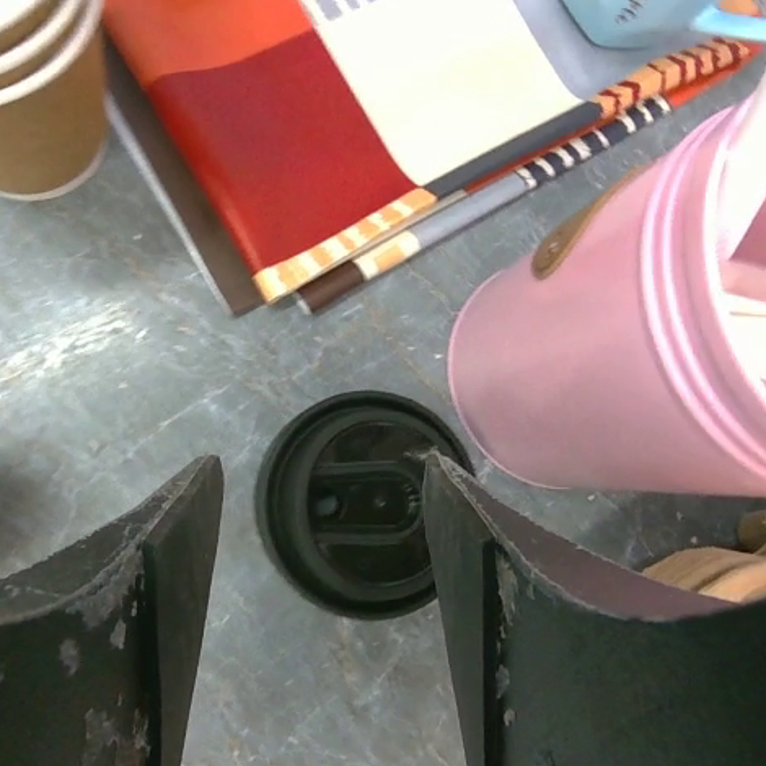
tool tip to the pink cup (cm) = 9
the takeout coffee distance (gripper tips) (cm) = 9
